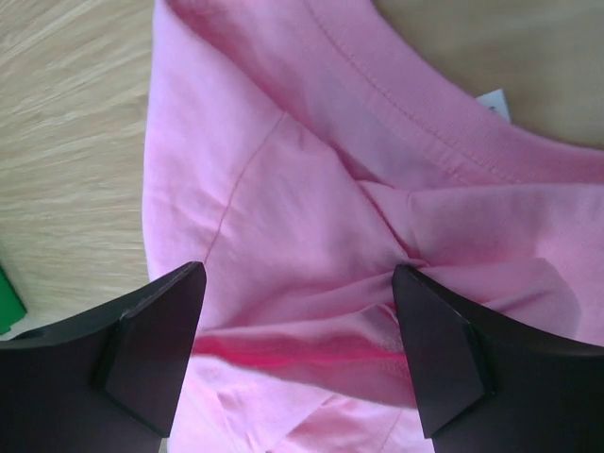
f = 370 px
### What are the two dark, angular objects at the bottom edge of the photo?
They are the fingers of the gripper.

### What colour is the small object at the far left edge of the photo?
Green

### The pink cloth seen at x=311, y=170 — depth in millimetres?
143 mm.

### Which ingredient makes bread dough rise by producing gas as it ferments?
Yeast

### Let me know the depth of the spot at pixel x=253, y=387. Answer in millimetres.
170 mm.

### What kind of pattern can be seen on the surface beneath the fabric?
It has a streaky, wood-grain pattern.

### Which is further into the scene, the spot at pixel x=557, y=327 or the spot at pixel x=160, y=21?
The spot at pixel x=160, y=21.

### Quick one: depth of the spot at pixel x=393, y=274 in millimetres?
141 mm.

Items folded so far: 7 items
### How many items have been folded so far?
7 items

